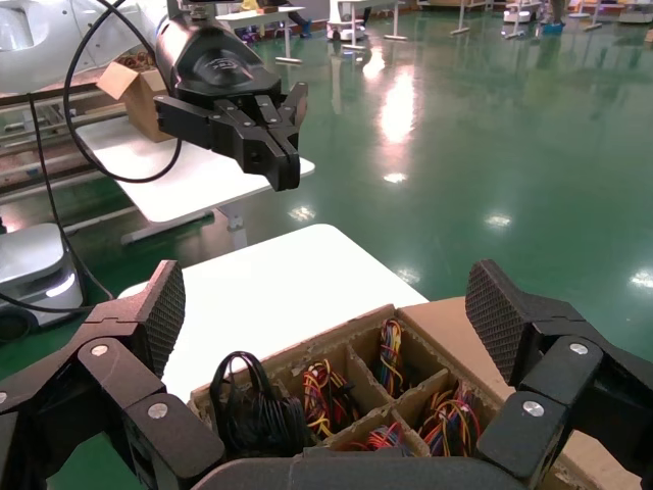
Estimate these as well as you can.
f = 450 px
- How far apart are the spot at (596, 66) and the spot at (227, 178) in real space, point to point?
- ~4.56 m.
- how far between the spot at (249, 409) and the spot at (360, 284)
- ~0.56 m.
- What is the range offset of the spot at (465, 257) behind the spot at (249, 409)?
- ~1.64 m.
